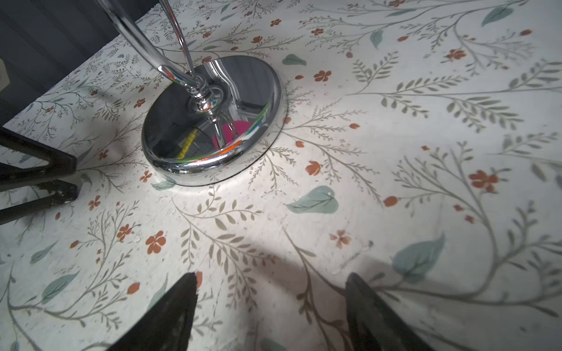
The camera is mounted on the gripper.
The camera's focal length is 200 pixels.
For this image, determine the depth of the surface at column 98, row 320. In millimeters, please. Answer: 131
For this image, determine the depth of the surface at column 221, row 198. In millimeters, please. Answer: 154
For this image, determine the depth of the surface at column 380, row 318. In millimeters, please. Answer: 68
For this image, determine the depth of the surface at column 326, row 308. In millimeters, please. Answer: 102
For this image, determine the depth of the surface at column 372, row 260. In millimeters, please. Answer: 108
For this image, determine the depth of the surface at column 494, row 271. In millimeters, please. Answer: 93
